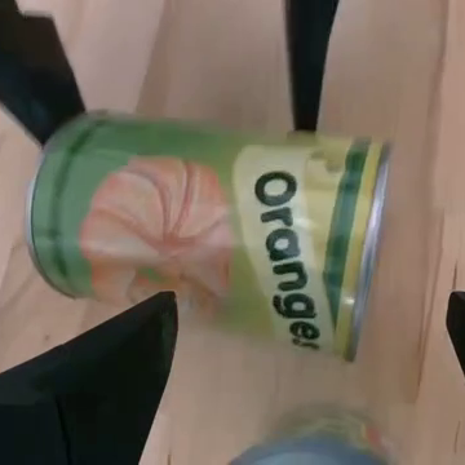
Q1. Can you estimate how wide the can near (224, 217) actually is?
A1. ~5.6 cm

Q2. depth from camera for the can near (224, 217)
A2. ~11.0 cm

